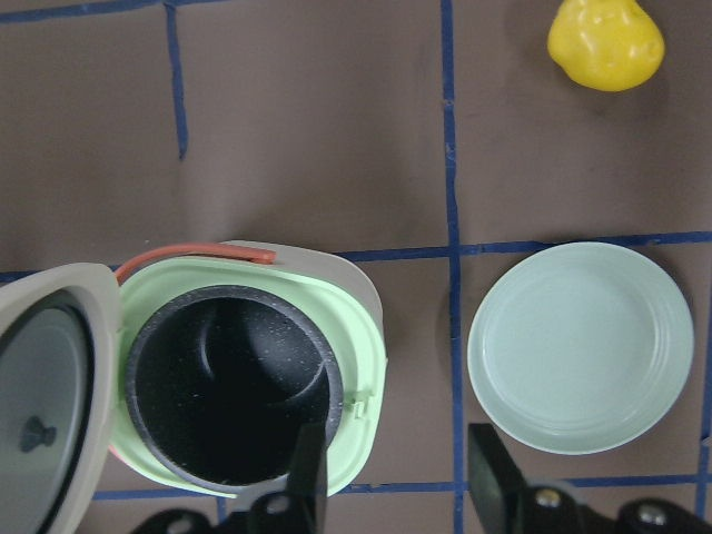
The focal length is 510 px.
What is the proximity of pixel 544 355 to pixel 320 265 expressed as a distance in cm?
23.7

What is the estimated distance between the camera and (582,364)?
0.48 m

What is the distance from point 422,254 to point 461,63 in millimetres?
171

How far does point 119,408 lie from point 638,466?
471 millimetres

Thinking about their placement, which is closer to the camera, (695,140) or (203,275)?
(203,275)

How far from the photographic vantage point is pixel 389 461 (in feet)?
1.69

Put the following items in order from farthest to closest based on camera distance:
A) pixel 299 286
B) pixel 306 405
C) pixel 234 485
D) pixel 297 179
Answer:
pixel 297 179 > pixel 306 405 > pixel 234 485 > pixel 299 286

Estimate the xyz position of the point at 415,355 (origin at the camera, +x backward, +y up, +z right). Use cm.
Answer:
(-49.6, -8.9, 5.1)

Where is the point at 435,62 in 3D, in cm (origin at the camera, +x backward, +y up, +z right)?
(-45.0, 17.6, 6.4)

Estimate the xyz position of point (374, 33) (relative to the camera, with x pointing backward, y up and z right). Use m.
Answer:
(-0.449, 0.201, 0.010)

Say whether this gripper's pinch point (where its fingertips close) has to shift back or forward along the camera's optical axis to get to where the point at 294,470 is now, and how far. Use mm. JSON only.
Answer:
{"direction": "back", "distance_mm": 30}

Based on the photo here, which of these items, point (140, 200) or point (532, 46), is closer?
point (532, 46)

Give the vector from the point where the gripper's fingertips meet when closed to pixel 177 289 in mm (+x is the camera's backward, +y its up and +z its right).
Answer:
(-166, 43, -128)

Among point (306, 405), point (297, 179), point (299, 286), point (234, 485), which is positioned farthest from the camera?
point (297, 179)

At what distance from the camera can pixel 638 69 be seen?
0.40 metres

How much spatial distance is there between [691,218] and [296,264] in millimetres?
357

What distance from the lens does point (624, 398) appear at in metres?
0.48

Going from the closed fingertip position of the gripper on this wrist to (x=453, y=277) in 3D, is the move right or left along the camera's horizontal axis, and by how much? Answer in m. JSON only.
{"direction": "right", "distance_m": 0.074}

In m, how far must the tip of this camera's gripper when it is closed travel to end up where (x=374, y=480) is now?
0.39

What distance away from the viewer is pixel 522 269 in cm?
46.1

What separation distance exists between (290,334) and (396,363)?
11.5 cm

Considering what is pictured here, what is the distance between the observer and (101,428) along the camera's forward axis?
1.047ft

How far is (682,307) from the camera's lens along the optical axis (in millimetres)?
457

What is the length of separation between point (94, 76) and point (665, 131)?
514 millimetres

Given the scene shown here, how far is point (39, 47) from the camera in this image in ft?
1.53

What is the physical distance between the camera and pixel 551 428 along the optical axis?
19.17 inches
